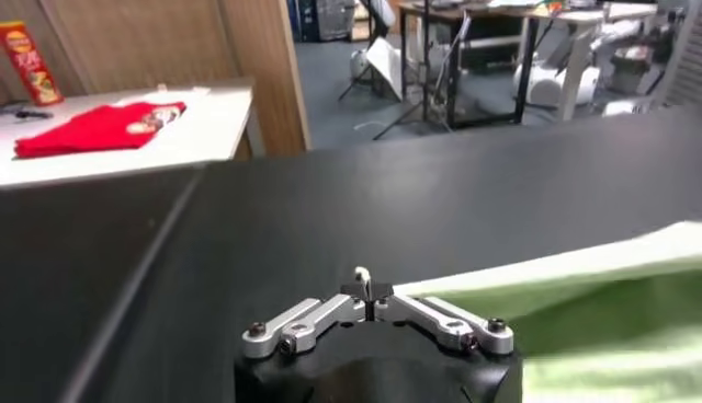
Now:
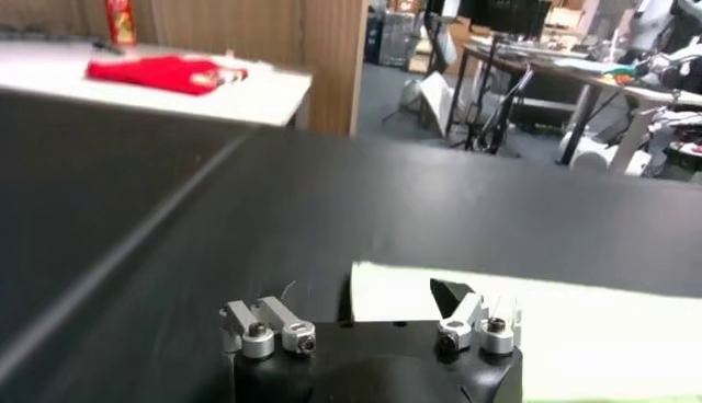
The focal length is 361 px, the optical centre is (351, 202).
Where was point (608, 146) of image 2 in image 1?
[558, 71]
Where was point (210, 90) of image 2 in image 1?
[150, 137]
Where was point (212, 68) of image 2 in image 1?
[146, 111]
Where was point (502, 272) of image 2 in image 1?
[468, 262]
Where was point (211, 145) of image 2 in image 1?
[164, 198]
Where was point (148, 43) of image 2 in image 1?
[75, 95]
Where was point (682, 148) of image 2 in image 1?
[627, 54]
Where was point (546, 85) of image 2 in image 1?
[488, 24]
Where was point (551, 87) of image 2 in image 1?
[492, 24]
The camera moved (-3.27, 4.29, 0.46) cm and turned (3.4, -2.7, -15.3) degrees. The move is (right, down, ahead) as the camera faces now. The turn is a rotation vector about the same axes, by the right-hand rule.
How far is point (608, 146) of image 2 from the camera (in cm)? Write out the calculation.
Same point in image 1: (558, 71)
Lens distortion: small
With the camera's turn undone = (558, 71) rotated by (-3.4, 2.7, 15.3) degrees = (603, 153)
Shift in y = 153 - 146 = 7 px, too small to triangulate
Estimated depth: about 252.7 cm
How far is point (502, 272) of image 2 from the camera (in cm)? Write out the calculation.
Same point in image 1: (468, 262)
Lens distortion: small
With the camera's turn undone = (468, 262) rotated by (-3.4, 2.7, 15.3) degrees = (465, 317)
Shift in y = 317 - 272 = 45 px
Pixels from centre = 317 - 202 = 115 px
Depth = (focal length * move down - pixels from centre * move ahead) / shift = (361 * 4.29 - 115 * 0.46) / 45 = (1548.69 - 52.9) / 45 = 1495.79 / 45 = 33.2 cm
